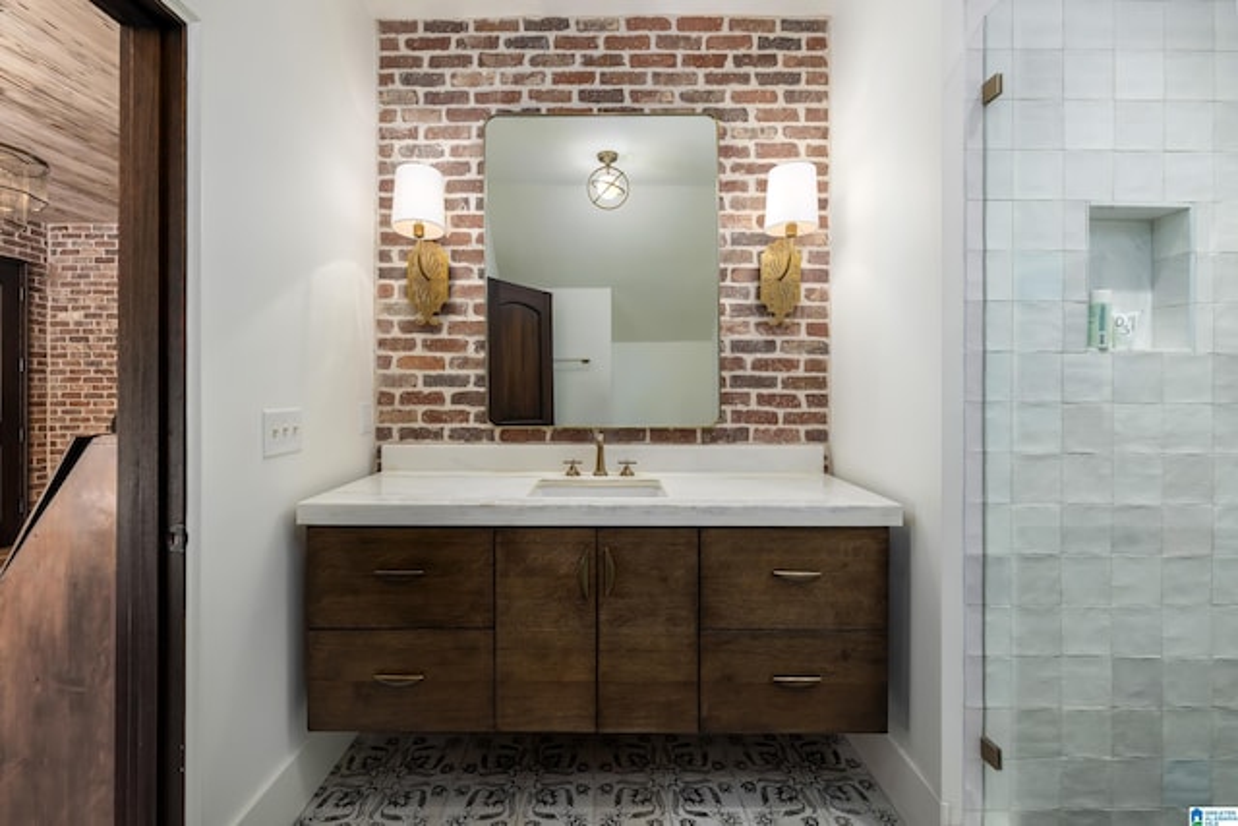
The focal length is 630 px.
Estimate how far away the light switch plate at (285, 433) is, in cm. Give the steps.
Endpoints: (282, 408), (282, 456)
Real span ≈ 13.2 cm
Span in the image = 456 − 408 = 48 px
Distance from the camera = focal length × real span / span in the image = 630 × 13.2 / 48 = 173.2 cm
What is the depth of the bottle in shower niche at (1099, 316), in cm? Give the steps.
Endpoints: (1101, 289), (1100, 350)
Real span ≈ 13.9 cm
Span in the image = √((1101 − 1100)² + (350 − 289)²) = 61 px
Distance from the camera = focal length × real span / span in the image = 630 × 13.9 / 61 = 143.6 cm
